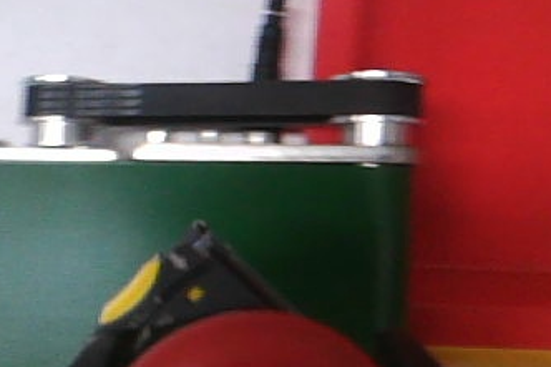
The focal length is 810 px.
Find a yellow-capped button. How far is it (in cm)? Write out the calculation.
Position in the image: (141, 284)
Edges: (102, 324), (160, 263)
Apparent span = √((160 - 102)² + (324 - 263)²) = 84 px
Real span ≈ 1.2 cm
Distance = focal length · real span / apparent span = 810 · 1.2 / 84 = 11.6 cm
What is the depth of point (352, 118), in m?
0.226
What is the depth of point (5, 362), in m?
0.216
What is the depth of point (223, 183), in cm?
22.0
